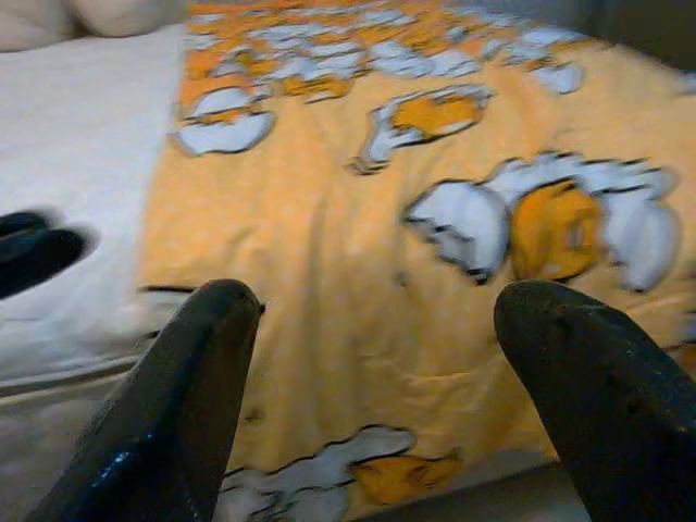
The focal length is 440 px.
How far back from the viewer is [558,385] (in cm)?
8.1

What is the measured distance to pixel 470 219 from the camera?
44.7 cm

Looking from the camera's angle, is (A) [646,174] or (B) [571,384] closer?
(B) [571,384]

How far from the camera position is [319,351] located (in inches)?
16.62

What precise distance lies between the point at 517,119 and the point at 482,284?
241 mm

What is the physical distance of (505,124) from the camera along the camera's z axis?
1.784ft

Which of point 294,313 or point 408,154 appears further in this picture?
point 408,154

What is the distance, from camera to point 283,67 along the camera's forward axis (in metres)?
0.784

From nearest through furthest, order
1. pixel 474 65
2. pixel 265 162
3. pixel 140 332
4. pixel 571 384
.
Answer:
1. pixel 571 384
2. pixel 140 332
3. pixel 265 162
4. pixel 474 65

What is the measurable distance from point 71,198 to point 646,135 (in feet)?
2.190

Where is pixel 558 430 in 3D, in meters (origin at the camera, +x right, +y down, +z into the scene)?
(0.040, 0.032, 0.083)

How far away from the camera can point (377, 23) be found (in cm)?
104.2

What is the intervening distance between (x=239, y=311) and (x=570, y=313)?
0.063 m

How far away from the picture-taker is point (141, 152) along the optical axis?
0.581 m

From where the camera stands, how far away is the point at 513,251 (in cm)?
43.8

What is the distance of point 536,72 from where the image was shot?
0.662m

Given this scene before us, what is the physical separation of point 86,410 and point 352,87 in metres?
0.554

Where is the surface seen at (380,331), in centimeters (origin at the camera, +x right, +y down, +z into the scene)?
(3.1, 7.0, 43.1)

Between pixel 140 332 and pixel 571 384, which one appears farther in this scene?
pixel 140 332

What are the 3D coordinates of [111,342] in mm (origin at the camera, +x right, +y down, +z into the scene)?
(-216, 75, 401)

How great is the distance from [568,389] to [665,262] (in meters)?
0.453

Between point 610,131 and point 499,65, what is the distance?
0.802ft

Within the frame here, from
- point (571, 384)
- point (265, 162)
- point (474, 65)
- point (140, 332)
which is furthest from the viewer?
point (474, 65)
